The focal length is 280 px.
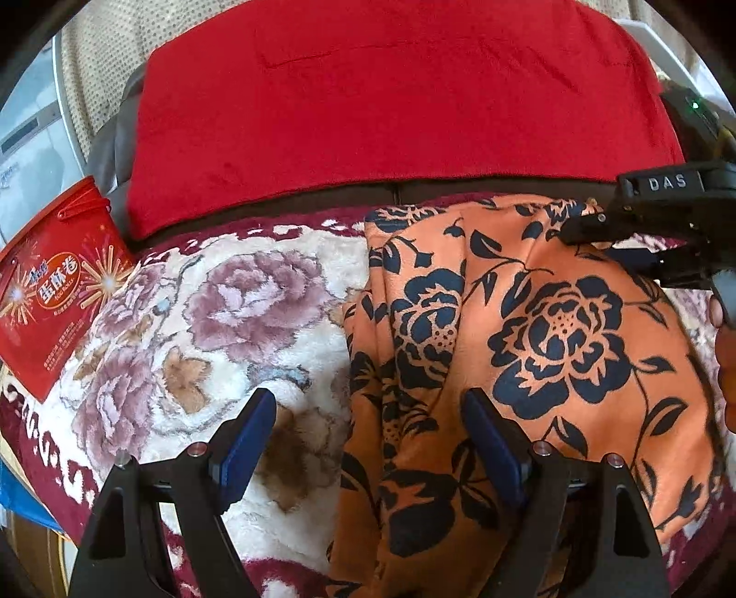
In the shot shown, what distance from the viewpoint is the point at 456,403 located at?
115 millimetres

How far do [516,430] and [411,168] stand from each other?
356 mm

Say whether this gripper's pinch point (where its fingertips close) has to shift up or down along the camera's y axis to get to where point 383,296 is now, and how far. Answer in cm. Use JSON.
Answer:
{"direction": "up", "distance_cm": 4.7}

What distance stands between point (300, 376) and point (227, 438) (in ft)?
0.363

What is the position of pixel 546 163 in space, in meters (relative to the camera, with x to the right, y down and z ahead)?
(0.258, -0.220, 0.302)

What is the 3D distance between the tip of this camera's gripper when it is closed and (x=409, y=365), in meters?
0.023

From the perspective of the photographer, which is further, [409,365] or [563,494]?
[409,365]

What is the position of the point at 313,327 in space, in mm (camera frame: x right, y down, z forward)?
(-41, 8, 215)

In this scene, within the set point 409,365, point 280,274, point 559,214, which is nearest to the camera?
point 409,365

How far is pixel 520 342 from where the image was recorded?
0.373 ft

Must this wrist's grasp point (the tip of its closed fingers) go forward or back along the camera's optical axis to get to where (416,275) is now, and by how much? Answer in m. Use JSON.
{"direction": "forward", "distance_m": 0.021}

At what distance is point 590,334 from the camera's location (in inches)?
3.91

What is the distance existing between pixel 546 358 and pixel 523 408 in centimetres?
2.5

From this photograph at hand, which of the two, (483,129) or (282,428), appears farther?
(483,129)

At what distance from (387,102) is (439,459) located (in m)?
0.425

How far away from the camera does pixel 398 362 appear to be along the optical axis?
137 millimetres

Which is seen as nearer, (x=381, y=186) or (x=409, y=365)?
(x=409, y=365)

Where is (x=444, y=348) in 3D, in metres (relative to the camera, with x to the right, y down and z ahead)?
(0.037, 0.016, 0.132)

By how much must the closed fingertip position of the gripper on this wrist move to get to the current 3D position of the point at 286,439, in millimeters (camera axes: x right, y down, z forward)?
(-49, 41, 27)

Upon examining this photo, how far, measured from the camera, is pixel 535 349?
0.108 m

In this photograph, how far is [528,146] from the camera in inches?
11.87

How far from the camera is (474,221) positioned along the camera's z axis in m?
0.170

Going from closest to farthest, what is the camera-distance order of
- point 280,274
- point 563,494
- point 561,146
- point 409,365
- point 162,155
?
point 563,494
point 409,365
point 280,274
point 561,146
point 162,155

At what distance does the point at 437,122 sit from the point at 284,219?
0.839ft

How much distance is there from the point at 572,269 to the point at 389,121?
0.331 meters

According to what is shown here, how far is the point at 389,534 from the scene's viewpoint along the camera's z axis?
8.0 centimetres

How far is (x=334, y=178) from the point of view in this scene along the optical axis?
35.7 cm
